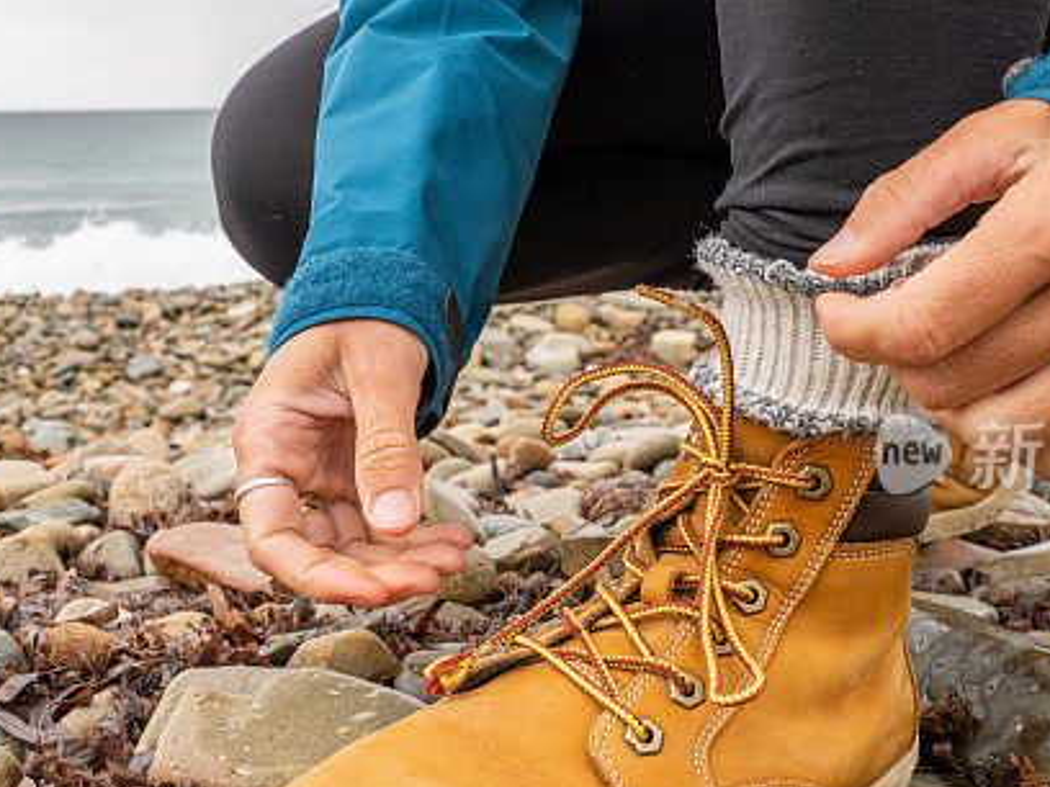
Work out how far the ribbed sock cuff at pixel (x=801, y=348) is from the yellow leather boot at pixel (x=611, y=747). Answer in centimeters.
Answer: around 17.5 cm
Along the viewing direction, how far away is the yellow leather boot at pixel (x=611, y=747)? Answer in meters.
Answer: around 0.601 m
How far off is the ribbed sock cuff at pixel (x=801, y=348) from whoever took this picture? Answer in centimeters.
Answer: around 59.0 cm
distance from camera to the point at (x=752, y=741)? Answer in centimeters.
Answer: around 61.5 cm
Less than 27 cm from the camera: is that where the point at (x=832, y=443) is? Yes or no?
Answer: no
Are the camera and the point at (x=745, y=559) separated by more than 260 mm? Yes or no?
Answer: yes
